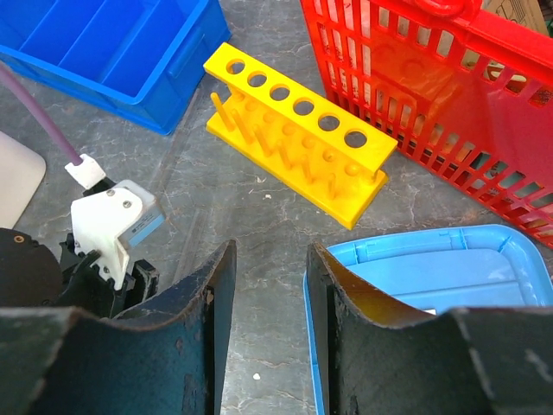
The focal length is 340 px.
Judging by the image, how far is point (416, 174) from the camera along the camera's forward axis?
0.395 meters

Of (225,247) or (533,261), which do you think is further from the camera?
(533,261)

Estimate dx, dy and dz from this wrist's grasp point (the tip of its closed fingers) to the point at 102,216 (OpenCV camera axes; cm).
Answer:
(-11.9, -1.2, 8.8)

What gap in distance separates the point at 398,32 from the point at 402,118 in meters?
0.111

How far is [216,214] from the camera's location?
0.423 m

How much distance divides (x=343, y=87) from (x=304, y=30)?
0.185 metres

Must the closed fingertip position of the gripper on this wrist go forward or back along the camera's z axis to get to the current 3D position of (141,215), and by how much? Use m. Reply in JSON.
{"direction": "forward", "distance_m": 0.095}

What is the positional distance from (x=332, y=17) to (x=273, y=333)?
0.310 m

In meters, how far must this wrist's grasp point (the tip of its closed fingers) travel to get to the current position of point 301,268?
0.244

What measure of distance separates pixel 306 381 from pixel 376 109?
0.291 m

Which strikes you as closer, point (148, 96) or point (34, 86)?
point (148, 96)

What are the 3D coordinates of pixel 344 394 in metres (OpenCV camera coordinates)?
(0.016, 0.042, 0.077)

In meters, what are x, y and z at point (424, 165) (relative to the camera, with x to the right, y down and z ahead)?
(0.168, -0.048, 0.377)

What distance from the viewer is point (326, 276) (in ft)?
0.337

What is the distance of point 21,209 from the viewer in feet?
1.530

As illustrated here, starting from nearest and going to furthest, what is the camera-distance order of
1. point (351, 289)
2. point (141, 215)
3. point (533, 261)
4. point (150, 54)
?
point (351, 289) → point (141, 215) → point (533, 261) → point (150, 54)

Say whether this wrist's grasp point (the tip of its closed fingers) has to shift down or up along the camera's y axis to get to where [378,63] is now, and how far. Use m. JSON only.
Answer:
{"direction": "up", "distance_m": 0.139}

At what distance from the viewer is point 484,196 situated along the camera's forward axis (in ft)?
1.153

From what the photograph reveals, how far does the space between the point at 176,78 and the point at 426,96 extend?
0.306m

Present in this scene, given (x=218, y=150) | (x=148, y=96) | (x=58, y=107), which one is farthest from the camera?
(x=58, y=107)

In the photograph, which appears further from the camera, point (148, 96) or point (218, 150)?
point (218, 150)

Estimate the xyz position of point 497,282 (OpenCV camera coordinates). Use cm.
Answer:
(22.6, 7.5, 34.1)

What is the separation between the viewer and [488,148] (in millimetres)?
274

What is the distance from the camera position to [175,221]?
430 mm

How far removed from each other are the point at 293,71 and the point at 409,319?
453 millimetres

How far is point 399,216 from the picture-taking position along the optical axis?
384 millimetres

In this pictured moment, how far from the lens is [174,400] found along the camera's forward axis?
0.065 meters
